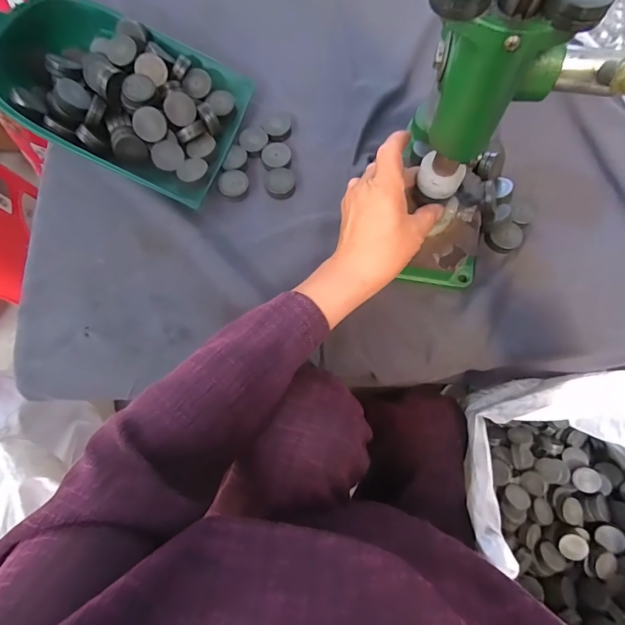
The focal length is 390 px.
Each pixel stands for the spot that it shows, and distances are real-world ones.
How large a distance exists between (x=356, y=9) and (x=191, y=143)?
1.203ft

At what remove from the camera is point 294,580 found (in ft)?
0.810

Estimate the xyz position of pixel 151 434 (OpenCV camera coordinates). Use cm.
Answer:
(-10.7, 8.1, 26.2)

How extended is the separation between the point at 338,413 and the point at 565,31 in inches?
11.15

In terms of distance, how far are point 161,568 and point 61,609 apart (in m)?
0.051

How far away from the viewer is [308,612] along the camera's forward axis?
0.232 m

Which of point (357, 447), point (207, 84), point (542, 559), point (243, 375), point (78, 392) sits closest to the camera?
point (243, 375)

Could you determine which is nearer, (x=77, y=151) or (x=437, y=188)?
(x=437, y=188)

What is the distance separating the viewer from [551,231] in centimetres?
43.0

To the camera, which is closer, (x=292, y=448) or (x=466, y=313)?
(x=292, y=448)

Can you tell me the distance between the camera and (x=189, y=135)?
16.89 inches

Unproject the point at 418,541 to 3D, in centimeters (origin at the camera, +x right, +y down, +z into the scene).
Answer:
(8.1, 17.6, 30.4)

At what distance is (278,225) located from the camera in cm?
42.3

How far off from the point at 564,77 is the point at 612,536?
553mm

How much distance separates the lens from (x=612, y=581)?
1.632ft

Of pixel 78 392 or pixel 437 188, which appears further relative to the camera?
pixel 78 392

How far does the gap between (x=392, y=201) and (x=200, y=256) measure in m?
0.204

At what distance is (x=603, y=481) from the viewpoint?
20.93 inches

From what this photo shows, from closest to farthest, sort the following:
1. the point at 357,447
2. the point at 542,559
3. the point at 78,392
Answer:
the point at 357,447, the point at 78,392, the point at 542,559

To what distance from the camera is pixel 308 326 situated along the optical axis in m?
0.305

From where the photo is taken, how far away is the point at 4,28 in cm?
37.9

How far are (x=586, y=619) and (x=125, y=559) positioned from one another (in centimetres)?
57.0

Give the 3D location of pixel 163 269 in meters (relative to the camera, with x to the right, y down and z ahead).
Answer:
(-0.155, -0.044, 0.412)
